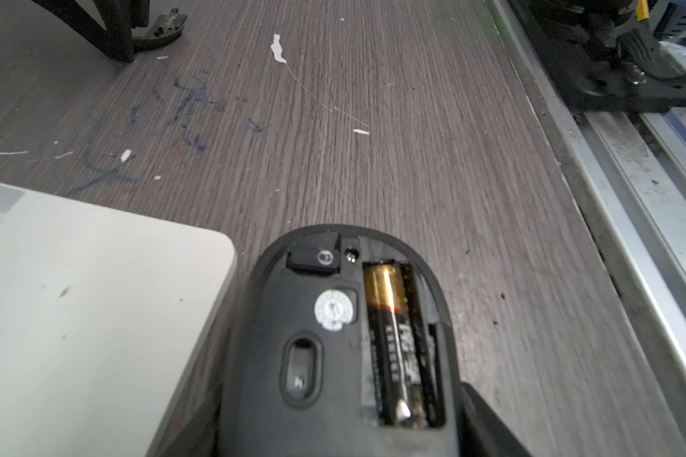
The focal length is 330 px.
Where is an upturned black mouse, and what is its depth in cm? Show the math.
Location: (340, 367)
Endpoints: (224, 373), (459, 373)
Span in the image = 459 - 224 = 235 px
True span ≈ 5.7 cm
Depth = focal length * true span / span in the image = 330 * 5.7 / 235 = 8.0 cm
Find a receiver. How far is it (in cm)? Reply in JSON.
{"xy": [158, 31], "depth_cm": 20.9}
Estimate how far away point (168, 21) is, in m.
0.219
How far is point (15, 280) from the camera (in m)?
0.113
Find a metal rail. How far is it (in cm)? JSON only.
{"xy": [618, 192], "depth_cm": 15.0}
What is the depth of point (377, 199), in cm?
14.5
